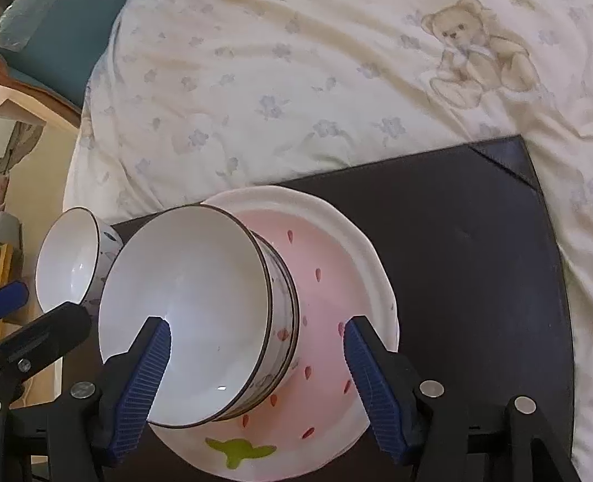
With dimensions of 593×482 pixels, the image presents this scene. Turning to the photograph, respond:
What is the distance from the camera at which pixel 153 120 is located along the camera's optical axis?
1.208 ft

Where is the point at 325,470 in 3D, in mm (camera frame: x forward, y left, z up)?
(198, -25, -159)

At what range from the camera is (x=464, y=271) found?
210mm

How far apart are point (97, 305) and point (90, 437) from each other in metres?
0.243

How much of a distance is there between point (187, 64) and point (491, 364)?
449 mm

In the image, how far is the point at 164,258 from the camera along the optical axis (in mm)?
171

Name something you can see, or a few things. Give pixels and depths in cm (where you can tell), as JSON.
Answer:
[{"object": "pink strawberry plate", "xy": [326, 277], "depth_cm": 21.9}, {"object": "white bowl", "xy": [193, 311]}]

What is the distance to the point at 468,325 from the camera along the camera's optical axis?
0.652 feet

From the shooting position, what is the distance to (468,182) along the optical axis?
0.226m

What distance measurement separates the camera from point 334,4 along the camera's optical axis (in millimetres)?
318

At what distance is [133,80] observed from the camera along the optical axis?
404 millimetres

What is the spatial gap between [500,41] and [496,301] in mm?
224

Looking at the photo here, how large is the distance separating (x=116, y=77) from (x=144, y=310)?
0.420 m

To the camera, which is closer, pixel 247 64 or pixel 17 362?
pixel 17 362

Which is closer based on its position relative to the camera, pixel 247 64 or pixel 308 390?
pixel 308 390

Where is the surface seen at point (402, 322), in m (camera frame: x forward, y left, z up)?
(0.215, -0.072, -0.054)

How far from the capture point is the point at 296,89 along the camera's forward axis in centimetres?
30.8

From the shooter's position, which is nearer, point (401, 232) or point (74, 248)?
point (401, 232)
